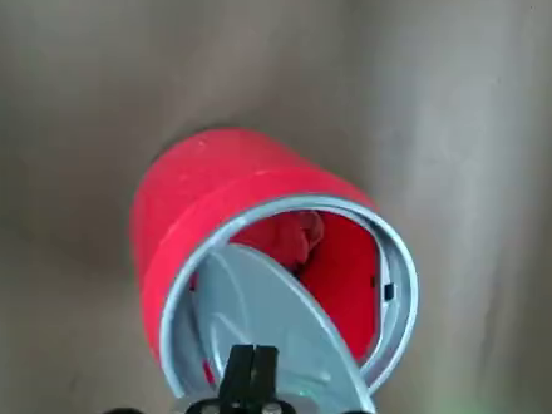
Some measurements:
Between the surface at (382,231) and the surface at (147,103), which is further from where the shot was taken?
[a] the surface at (382,231) [b] the surface at (147,103)
[b] the surface at (147,103)
Estimate how far from the lens the surface at (70,302) is.
[a] 0.88 metres [b] 3.18 metres [c] 1.68 metres [d] 0.47 metres
[d] 0.47 metres
What is the distance between the camera and the surface at (113,47)?
[a] 0.23 metres [b] 0.42 metres
[b] 0.42 metres
What's the camera depth reading for the surface at (542,161)?
[a] 0.41 metres [b] 0.59 metres
[b] 0.59 metres
